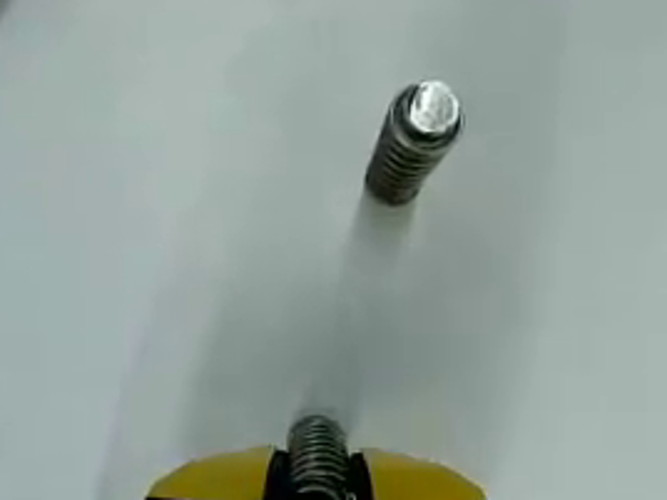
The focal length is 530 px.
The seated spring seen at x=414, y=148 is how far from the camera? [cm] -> Maybe 10 centimeters.
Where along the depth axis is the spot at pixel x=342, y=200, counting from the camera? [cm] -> About 16 centimeters.
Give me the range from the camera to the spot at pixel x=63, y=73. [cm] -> Its depth is about 16 centimeters.
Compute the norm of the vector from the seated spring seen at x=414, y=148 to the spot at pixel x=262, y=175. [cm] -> About 6 centimeters.
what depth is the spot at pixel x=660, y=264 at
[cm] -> About 16 centimeters.
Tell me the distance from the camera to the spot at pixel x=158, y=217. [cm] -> The depth is 15 centimeters.
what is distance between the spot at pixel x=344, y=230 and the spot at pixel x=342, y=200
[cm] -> Approximately 1 centimeter.
